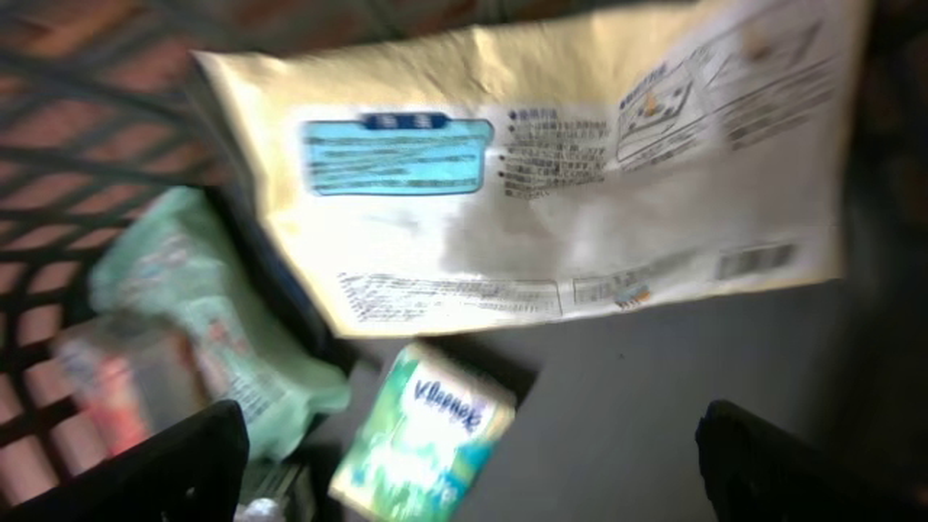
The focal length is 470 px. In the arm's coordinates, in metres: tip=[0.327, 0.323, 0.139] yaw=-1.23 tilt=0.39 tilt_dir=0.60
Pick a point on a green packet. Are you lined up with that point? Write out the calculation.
Green packet: at (442, 413)
Spot straight below the gripper: (491, 318)
Error right in the image ≈ -0.020 m
Error up in the image ≈ -0.042 m
Image right, in the arm's axes = (cos(yaw), sin(yaw)) = (cos(-1.23), sin(-1.23)) = (0.334, -0.942)
Image up, in the arm's axes = (-sin(yaw), cos(yaw)) = (0.942, 0.334)
Move = error right * image right + error up * image up = -0.020 * (0.334, -0.942) + (-0.042) * (0.942, 0.334) = (-0.046, 0.005) m
New position = tip + move = (0.327, 0.323) + (-0.046, 0.005) = (0.281, 0.328) m
Distance to move = sqrt((-0.046)^2 + 0.005^2) = 0.046 m
Lined up (within 0.02 m)? 0.046 >= 0.02, so no
